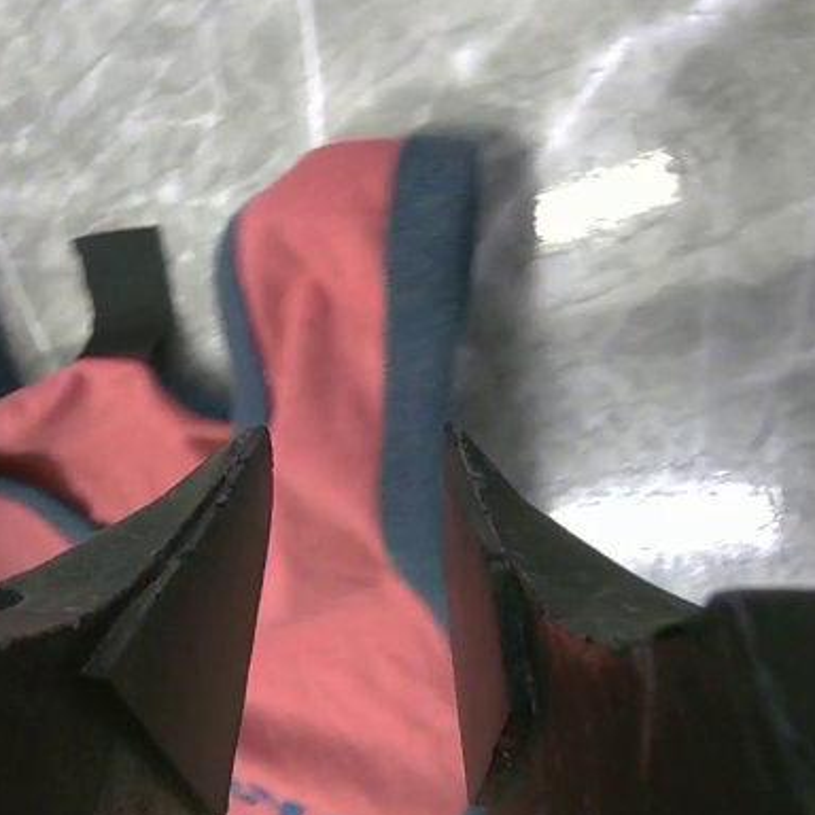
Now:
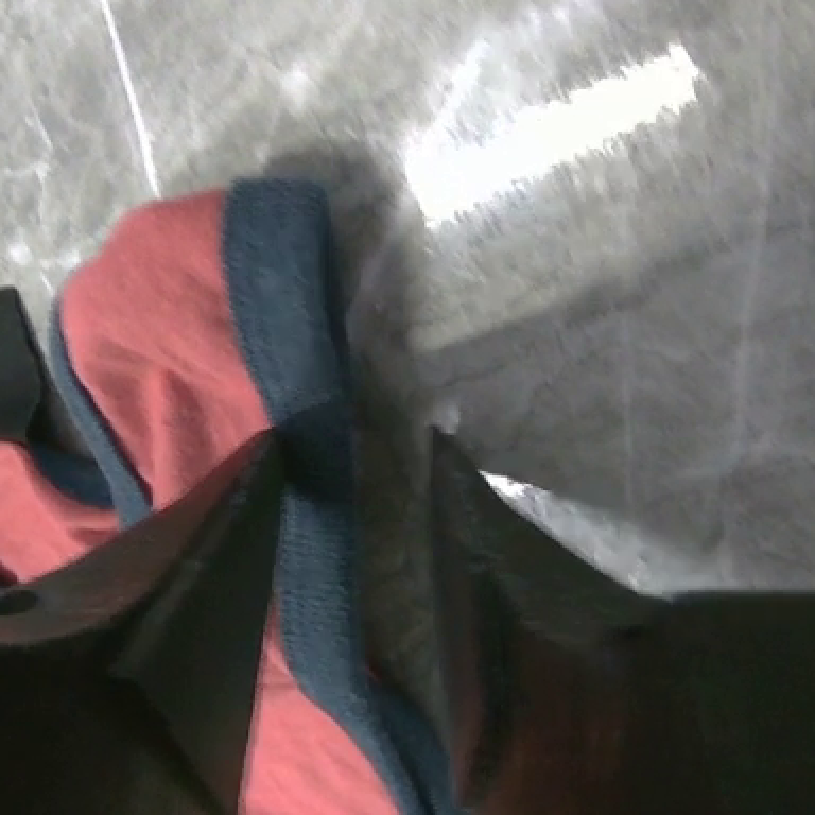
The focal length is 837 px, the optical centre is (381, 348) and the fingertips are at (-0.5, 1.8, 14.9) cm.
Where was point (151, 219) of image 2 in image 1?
[328, 158]
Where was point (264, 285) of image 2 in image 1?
[415, 216]
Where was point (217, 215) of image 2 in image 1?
[387, 157]
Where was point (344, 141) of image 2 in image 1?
[498, 107]
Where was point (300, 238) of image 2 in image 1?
[452, 181]
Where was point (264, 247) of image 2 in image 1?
[422, 186]
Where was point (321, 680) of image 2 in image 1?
[415, 555]
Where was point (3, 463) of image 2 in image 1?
[117, 381]
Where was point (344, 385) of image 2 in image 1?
[460, 311]
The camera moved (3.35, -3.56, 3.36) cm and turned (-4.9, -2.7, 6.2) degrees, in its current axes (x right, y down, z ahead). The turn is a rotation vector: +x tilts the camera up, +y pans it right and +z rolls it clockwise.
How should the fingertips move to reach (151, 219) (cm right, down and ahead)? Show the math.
Same point in image 1: (328, 158)
Lens distortion: small
With the camera's turn undone = (328, 158) rotated by (4.9, 2.7, -6.2) degrees = (342, 87)
Parallax in x = 342 - 151 = 191 px
Pixels from centre = 342 - 381 = -39 px
Depth = (focal length × move right - pixels from centre × move ahead) / parallax = (837 × 3.35 - (-39) × 3.36) / 191 = (2803.95 - (-131.04)) / 191 = 2934.99 / 191 = 15.4 cm
Right of the camera = (x - centre x) × depth / focal length = (151 - 381) × 15.4 / 837 = -4.2 cm
Down from the camera = (y - centre y) × depth / focal length = (219 - 348) × 15.4 / 837 = -2.4 cm
From the fingertips = (right, down, depth) - fingertips = (-4.2, -2.4, 15.4) - (-0.5, 1.8, 14.9) = (-3.7, -4.2, 0.5) cm
Between the fingers? no
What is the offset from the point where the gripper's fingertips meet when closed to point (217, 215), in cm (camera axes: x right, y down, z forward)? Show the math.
Same point in image 1: (387, 157)
Lens distortion: small
With the camera's turn undone = (387, 157) rotated by (4.9, 2.7, -6.2) degrees = (402, 78)
Parallax in x = 402 - 217 = 185 px
Pixels from centre = 402 - 381 = 21 px
Depth = (focal length × move right - pixels from centre × move ahead) / parallax = (837 × 3.35 - 21 × 3.36) / 185 = (2803.95 - 70.56) / 185 = 2733.39 / 185 = 14.8 cm
Right of the camera = (x - centre x) × depth / focal length = (217 - 381) × 14.8 / 837 = -2.9 cm
Down from the camera = (y - centre y) × depth / focal length = (215 - 348) × 14.8 / 837 = -2.4 cm
From the fingertips = (right, down, depth) - fingertips = (-2.9, -2.4, 14.8) - (-0.5, 1.8, 14.9) = (-2.4, -4.2, -0.1) cm
Between the fingers? no
